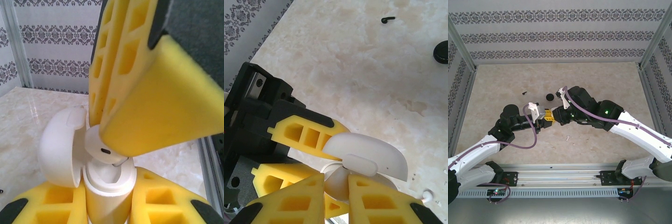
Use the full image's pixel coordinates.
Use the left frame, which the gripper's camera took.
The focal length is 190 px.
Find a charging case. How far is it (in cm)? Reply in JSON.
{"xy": [109, 183], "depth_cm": 7.4}
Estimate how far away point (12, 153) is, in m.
0.47
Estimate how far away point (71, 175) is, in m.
0.07
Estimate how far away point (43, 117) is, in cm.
60.6
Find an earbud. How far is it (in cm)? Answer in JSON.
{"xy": [97, 146], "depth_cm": 6.9}
